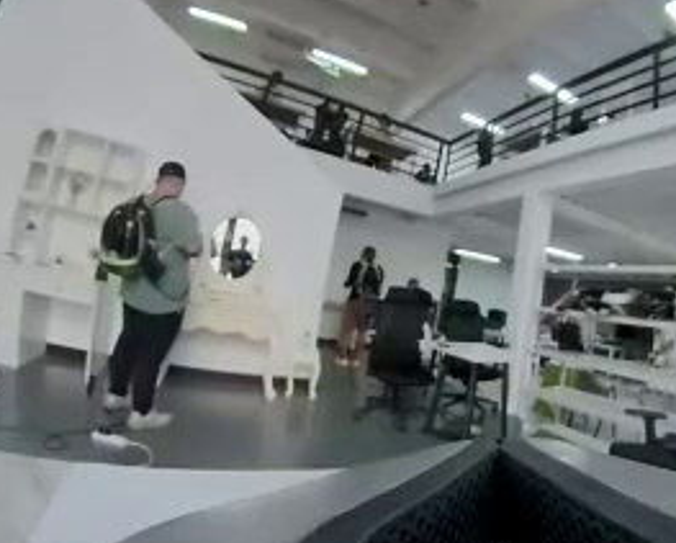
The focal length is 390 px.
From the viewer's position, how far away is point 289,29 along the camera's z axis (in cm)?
660.8

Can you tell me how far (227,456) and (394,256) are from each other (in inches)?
171.00

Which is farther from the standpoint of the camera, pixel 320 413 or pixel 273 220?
pixel 273 220

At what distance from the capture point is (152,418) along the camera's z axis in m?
2.473

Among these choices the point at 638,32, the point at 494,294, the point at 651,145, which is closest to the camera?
the point at 651,145

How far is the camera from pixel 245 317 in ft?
11.020

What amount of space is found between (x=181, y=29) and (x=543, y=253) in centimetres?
774.0

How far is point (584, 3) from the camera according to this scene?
320.5cm

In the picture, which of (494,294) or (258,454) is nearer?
(258,454)

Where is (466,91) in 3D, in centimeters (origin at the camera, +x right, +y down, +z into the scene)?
(242.0, -372.1, 718.3)

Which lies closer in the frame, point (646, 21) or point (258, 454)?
point (258, 454)

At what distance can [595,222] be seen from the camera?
393.1cm

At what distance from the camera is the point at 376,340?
10.849 ft

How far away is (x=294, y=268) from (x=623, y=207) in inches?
147.21

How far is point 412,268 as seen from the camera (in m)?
6.199

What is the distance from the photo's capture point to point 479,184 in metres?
4.332

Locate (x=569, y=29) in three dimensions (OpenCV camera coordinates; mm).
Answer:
(3282, -3837, 4617)

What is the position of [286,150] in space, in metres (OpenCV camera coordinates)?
(-0.514, -1.116, 3.716)

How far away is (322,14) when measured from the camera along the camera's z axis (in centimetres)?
633.0

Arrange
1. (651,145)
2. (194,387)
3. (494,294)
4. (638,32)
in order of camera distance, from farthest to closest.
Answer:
(494,294) → (638,32) → (194,387) → (651,145)

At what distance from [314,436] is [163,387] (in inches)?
53.09

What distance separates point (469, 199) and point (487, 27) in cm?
273.5

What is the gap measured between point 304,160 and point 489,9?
150.98 inches
